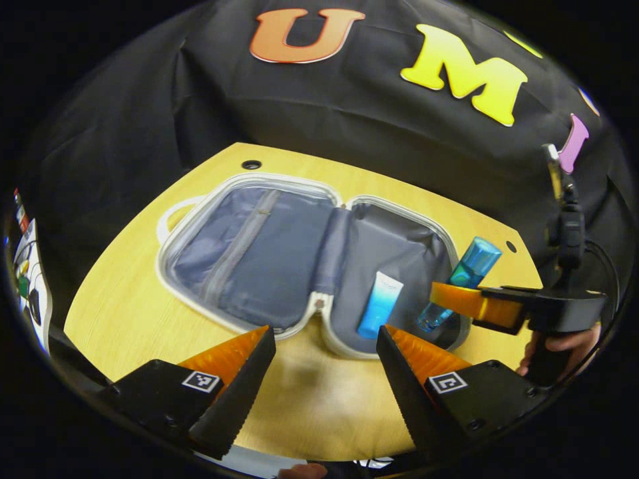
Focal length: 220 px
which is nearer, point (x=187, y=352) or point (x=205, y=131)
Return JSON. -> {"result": "point (x=187, y=352)"}
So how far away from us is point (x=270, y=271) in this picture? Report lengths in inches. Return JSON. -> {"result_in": 9.8}
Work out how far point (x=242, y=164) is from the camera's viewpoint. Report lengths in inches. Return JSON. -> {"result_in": 19.3}
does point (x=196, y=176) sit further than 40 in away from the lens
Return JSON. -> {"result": false}
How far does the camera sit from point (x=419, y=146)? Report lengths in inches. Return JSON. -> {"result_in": 19.1}
